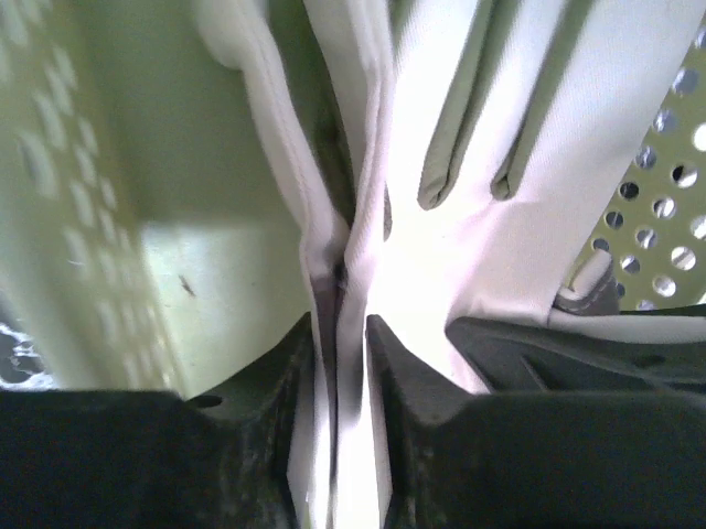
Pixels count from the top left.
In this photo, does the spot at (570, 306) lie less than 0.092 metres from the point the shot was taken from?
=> Nope.
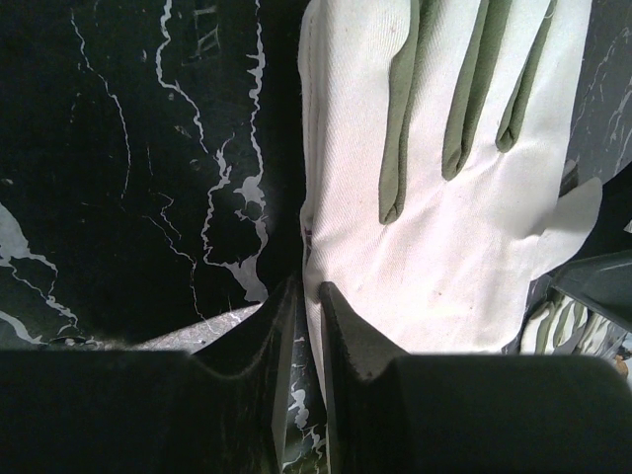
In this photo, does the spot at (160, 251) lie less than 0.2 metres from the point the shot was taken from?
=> Yep.
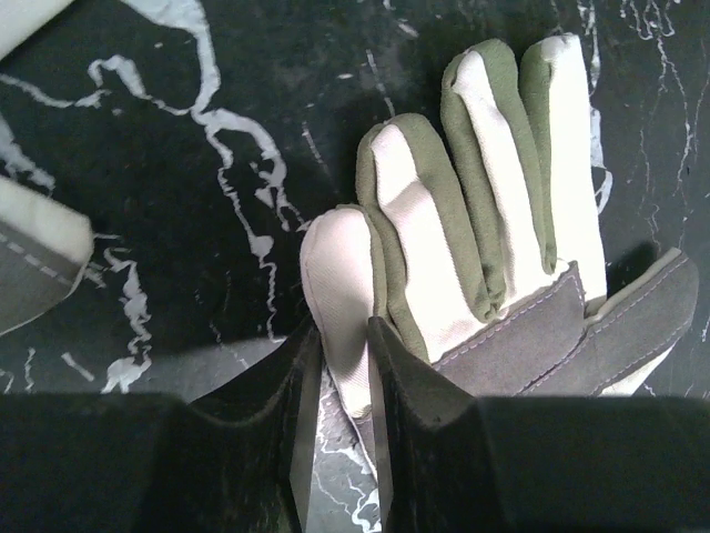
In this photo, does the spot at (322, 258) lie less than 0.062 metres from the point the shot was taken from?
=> Nope.
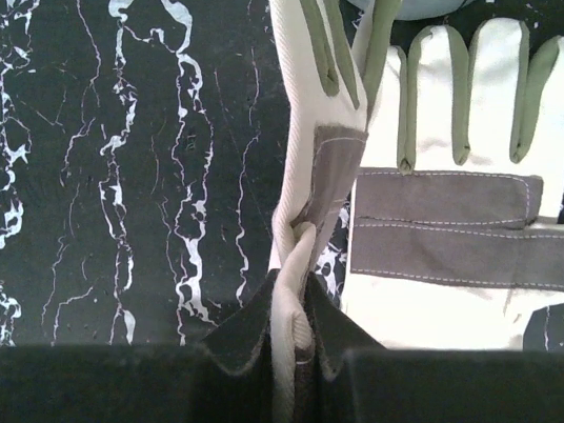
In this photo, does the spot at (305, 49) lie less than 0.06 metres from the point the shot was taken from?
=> Nope.
